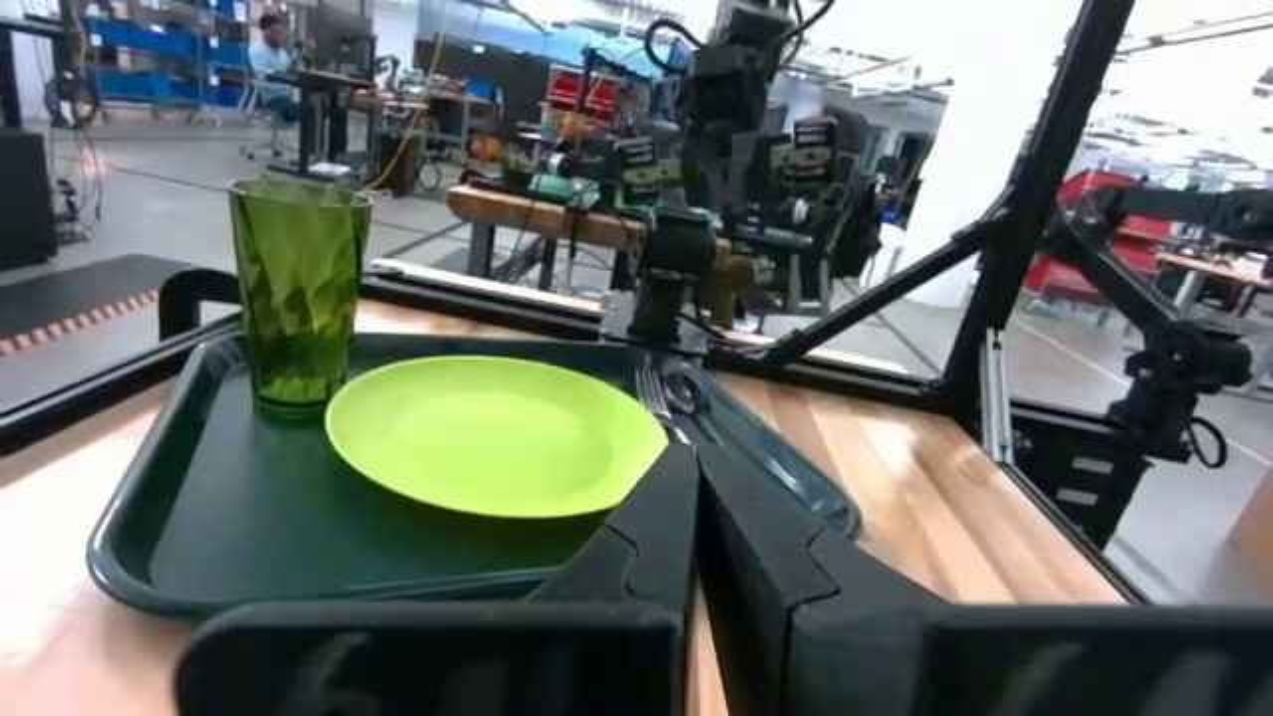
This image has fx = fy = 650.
Question: Which side of the image would the plate near x=488, y=428 move toward on its way to the tray near x=199, y=537, the left or the right?
(A) right
(B) left
Answer: B

Question: In camera depth, does carrying the tray near x=199, y=537 to the plate near x=488, y=428 take it farther from the lens or closer to the lens?
(A) closer
(B) farther
Answer: B

Question: Direction in the image for moving the cup to the tray near x=199, y=537? Select up or down.
(A) down
(B) up
Answer: A

Question: Right or left? Which way must the cup be moved for it to appear horizontally centred in the photo?
(A) right
(B) left
Answer: A

Question: Which is it in the photo: is the plate near x=488, y=428 up or down from the tray near x=199, y=537?
(A) down
(B) up
Answer: B

